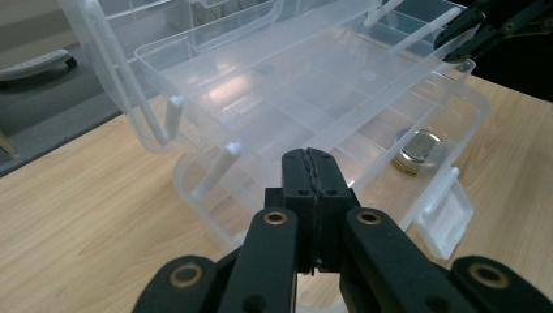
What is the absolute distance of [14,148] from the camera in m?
1.17

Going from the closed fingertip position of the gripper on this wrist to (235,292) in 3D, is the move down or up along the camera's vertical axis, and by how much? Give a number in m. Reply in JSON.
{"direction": "down", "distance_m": 0.017}

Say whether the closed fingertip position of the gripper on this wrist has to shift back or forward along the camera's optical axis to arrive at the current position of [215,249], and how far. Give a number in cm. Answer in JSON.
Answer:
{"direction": "forward", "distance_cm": 19.6}

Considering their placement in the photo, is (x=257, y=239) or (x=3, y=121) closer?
(x=257, y=239)

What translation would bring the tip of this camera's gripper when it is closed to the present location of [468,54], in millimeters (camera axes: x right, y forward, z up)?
(144, 111, 90)

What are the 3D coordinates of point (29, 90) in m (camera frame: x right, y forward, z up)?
(-1.262, 1.431, 0.337)

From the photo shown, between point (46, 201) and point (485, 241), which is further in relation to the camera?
point (46, 201)

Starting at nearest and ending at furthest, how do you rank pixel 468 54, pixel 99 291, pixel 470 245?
pixel 468 54 < pixel 99 291 < pixel 470 245

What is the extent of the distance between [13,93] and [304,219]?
1915 mm

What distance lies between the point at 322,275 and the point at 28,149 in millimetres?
1417

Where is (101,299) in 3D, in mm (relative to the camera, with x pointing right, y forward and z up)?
(-173, 276, -141)

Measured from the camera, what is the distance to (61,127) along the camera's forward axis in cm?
126.5

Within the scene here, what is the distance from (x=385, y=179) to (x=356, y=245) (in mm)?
328

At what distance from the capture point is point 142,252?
307 millimetres

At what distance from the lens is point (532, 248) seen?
12.11 inches

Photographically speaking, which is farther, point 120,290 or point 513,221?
point 513,221

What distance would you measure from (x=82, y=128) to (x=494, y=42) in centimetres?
147.0

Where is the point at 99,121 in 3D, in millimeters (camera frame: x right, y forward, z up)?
(-810, 1286, 159)

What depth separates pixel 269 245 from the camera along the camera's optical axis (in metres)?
0.06

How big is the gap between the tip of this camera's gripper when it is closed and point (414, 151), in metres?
0.30

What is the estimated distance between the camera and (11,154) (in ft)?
3.76

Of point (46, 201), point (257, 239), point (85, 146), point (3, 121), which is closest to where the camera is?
point (257, 239)

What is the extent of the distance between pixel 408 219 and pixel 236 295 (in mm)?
215

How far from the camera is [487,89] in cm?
49.3

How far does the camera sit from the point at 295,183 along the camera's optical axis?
89 mm

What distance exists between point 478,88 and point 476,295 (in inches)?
22.34

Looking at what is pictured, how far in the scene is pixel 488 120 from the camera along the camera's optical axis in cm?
44.1
